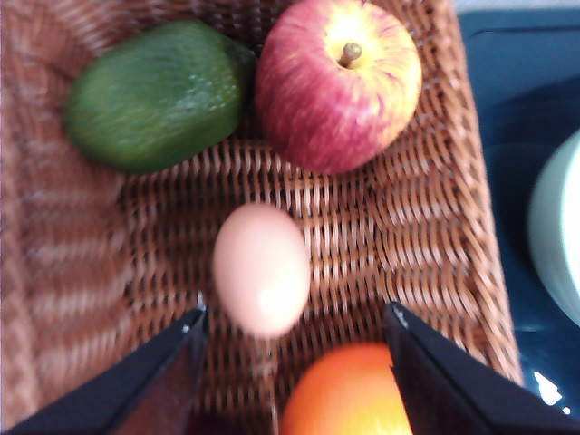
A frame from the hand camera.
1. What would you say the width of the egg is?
4.3 cm
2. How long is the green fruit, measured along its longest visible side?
8.5 cm
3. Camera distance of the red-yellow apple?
15.5 cm
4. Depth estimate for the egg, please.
17.6 cm
